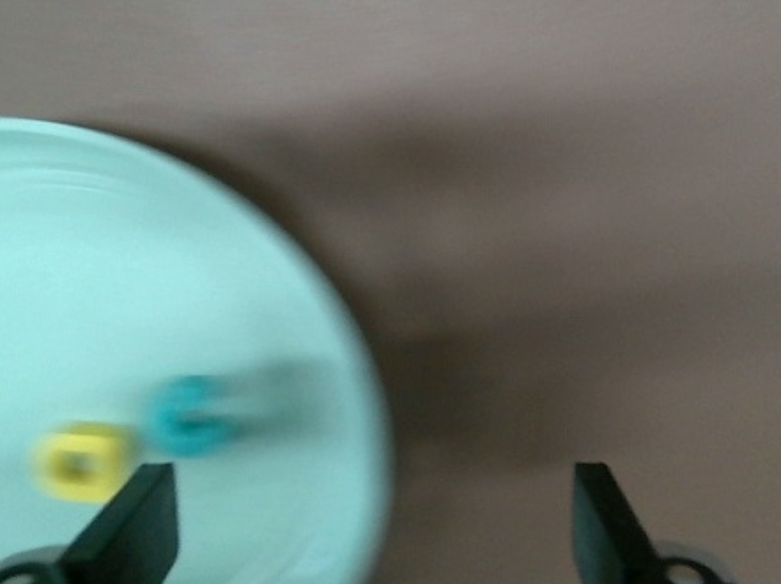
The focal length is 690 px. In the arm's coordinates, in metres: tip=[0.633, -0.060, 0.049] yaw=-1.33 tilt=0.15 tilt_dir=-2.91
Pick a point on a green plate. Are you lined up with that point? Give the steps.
Green plate: at (46, 269)
Where the gripper would land: (387, 373)
Offset right in the image: about -0.100 m
Offset up in the image: about 0.038 m
Image right, in the arm's axes = (cos(yaw), sin(yaw)) = (cos(-1.33), sin(-1.33)) = (0.238, -0.971)
Image up, in the arm's axes = (-sin(yaw), cos(yaw)) = (0.971, 0.238)
Move = offset right * image right + offset up * image up = -0.100 * (0.238, -0.971) + 0.038 * (0.971, 0.238) = (0.013, 0.106) m
Target = tip + move = (0.633, -0.060) + (0.013, 0.106) = (0.646, 0.046) m
Distance to move = sqrt(0.013^2 + 0.106^2) = 0.107 m
Lined up (within 0.02 m)? 0.107 >= 0.02, so no
